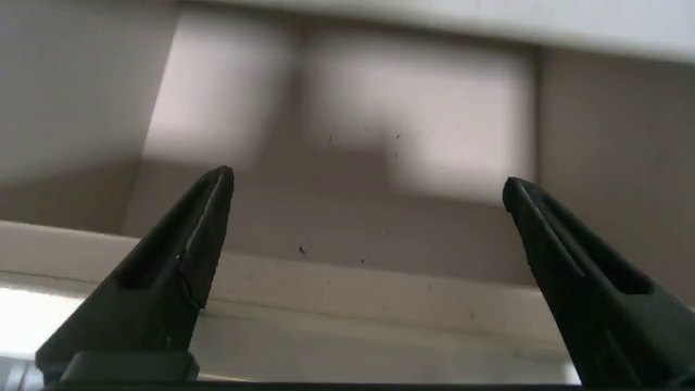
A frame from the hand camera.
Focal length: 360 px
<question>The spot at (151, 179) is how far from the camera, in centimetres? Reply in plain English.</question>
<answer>The spot at (151, 179) is at a depth of 35.1 cm.</answer>
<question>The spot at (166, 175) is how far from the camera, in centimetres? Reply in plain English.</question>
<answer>The spot at (166, 175) is at a depth of 35.0 cm.</answer>
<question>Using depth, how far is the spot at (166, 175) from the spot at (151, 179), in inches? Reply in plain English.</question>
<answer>Straight-line distance, the spot at (166, 175) to the spot at (151, 179): 0.7 in.</answer>
